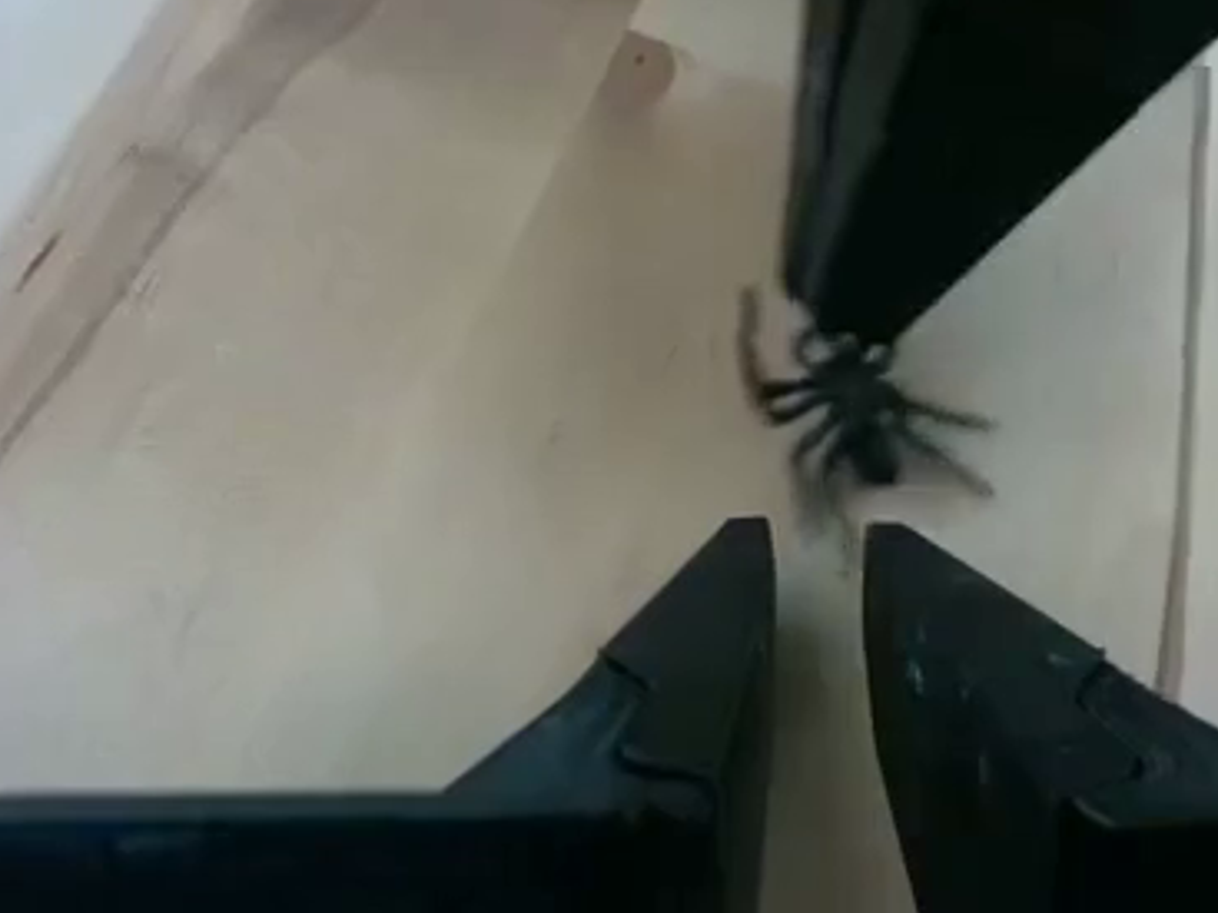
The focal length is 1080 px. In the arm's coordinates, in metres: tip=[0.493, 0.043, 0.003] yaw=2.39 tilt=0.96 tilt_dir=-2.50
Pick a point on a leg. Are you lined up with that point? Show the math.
Leg: pixel (755, 350)
Spot straight below the gripper: (809, 586)
Error right in the picture ≈ -0.006 m
Error up in the picture ≈ 0.029 m
Picture right, in the arm's axes = (cos(yaw), sin(yaw)) = (cos(2.39), sin(2.39)) = (-0.731, 0.683)
Picture up, in the arm's axes = (-sin(yaw), cos(yaw)) = (-0.683, -0.731)
Move = error right × picture right + error up × picture up = -0.006 × (-0.731, 0.683) + 0.029 × (-0.683, -0.731) = (-0.015, -0.025) m
Goal = tip + move = (0.493, 0.043) + (-0.015, -0.025) = (0.478, 0.018) m
Distance to move = √((-0.015)² + (-0.025)²) = 0.029 m
Lined up (within 0.02 m)? 0.029 ≥ 0.02, so no
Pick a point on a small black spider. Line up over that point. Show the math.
Small black spider: pixel (854, 416)
Spot straight below the gripper: (809, 586)
Error right in the picture ≈ 0.006 m
Error up in the picture ≈ 0.020 m
Picture right, in the arm's axes = (cos(yaw), sin(yaw)) = (cos(2.39), sin(2.39)) = (-0.731, 0.683)
Picture up, in the arm's axes = (-sin(yaw), cos(yaw)) = (-0.683, -0.731)
Move = error right × picture right + error up × picture up = 0.006 × (-0.731, 0.683) + 0.020 × (-0.683, -0.731) = (-0.018, -0.011) m
Goal = tip + move = (0.493, 0.043) + (-0.018, -0.011) = (0.475, 0.032) m
Distance to move = √((-0.018)² + (-0.011)²) = 0.021 m
Lined up before the move (within 0.02 m)? 0.021 ≥ 0.02, so no
